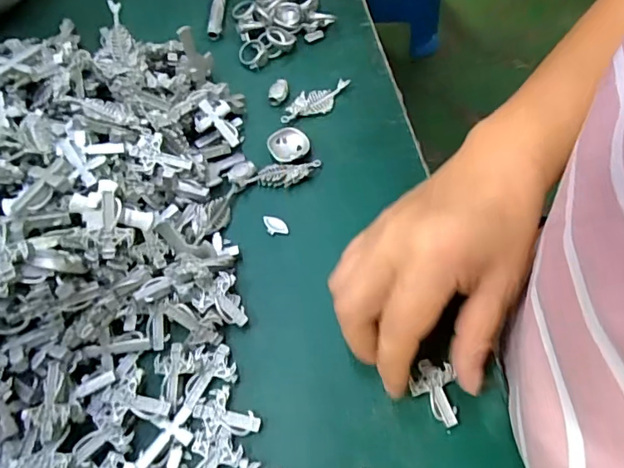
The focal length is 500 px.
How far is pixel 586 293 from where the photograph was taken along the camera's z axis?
0.580 feet

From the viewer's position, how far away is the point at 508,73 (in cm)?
123.5

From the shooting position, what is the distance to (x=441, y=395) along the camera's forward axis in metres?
0.258

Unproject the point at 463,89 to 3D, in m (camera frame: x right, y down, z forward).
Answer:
(0.372, -0.356, 1.210)

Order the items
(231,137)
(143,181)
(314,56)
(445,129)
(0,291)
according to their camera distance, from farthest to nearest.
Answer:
(445,129)
(314,56)
(231,137)
(143,181)
(0,291)

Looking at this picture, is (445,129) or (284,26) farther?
(445,129)

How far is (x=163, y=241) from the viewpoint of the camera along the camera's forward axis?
293 millimetres

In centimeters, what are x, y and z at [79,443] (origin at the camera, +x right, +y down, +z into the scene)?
(-11.3, 10.2, 25.4)

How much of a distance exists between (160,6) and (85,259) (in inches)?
10.13

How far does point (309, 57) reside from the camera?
1.252ft

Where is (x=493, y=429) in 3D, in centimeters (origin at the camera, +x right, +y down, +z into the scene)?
(9.4, 10.1, 25.5)

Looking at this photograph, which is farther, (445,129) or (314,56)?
(445,129)

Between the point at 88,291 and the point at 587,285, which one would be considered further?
the point at 88,291

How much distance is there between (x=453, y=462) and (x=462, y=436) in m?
0.014

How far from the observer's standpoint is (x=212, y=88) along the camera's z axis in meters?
0.349

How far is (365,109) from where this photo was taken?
0.360 metres

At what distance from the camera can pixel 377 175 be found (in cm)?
33.6

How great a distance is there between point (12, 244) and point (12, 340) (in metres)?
0.049

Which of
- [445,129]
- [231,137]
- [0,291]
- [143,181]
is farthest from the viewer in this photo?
[445,129]

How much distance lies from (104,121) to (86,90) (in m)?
0.044

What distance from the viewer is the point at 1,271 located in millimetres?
245

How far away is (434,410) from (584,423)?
8.7cm
